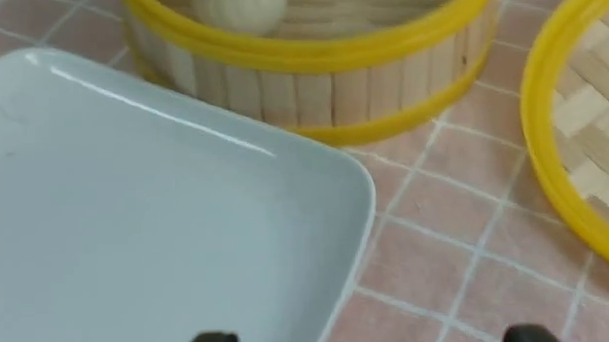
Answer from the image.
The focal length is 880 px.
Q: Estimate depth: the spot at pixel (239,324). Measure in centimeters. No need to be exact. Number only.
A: 40
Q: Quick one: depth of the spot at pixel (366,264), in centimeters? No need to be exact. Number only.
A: 42
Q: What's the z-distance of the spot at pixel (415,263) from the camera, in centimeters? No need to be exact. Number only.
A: 42
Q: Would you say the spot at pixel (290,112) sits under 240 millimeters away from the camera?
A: no
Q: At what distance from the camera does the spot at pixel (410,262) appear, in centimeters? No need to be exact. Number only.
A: 42
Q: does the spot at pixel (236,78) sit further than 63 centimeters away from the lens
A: no
